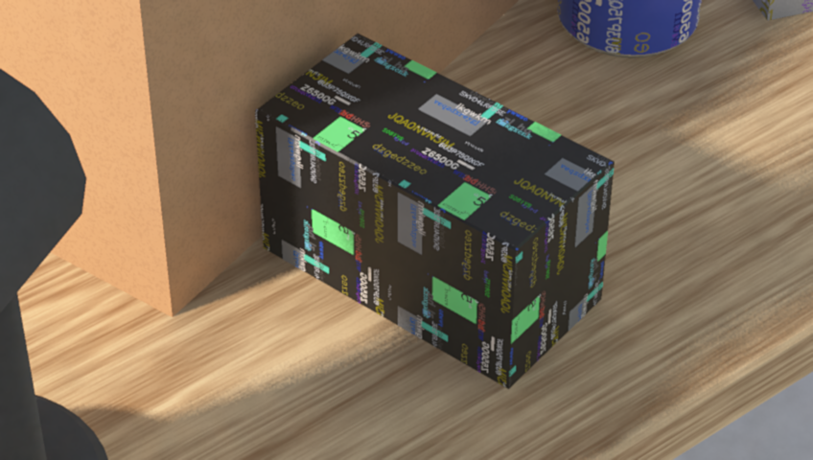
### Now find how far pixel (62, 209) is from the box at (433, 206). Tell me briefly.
The 3D distance between the box at (433, 206) and pixel (62, 209) comes to 17.2 cm.

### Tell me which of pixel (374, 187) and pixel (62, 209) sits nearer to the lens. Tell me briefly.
Pixel (374, 187) and pixel (62, 209) differ in depth, and the closer of them is pixel (62, 209).

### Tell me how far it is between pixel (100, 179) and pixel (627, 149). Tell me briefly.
The real-world distance between pixel (100, 179) and pixel (627, 149) is approximately 23.9 cm.

